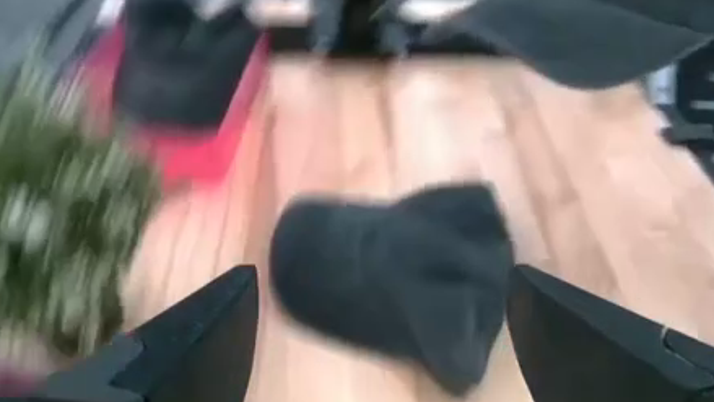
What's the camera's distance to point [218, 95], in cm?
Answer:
~52.7 cm
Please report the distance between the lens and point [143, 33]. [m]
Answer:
~0.585 m
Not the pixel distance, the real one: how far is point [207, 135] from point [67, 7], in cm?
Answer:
~256.4 cm
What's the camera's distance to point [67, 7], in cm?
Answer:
~253.3 cm
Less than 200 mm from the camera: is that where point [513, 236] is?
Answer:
No
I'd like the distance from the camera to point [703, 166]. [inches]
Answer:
~22.7 in
